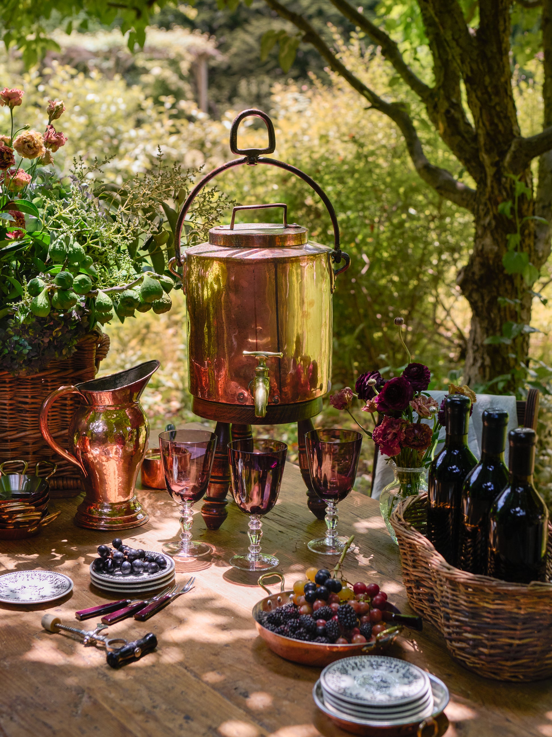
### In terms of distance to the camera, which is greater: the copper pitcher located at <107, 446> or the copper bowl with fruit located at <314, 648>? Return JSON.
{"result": "copper pitcher"}

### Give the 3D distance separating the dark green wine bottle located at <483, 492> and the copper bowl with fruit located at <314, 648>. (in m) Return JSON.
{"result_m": 0.31}

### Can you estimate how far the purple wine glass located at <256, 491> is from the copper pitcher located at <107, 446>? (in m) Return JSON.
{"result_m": 0.32}

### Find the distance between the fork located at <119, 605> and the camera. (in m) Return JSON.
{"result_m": 1.68}

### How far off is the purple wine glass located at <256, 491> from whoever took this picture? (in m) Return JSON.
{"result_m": 1.78}

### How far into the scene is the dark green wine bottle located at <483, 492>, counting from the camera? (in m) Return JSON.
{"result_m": 1.56}

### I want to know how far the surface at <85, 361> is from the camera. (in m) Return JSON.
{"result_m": 2.12}

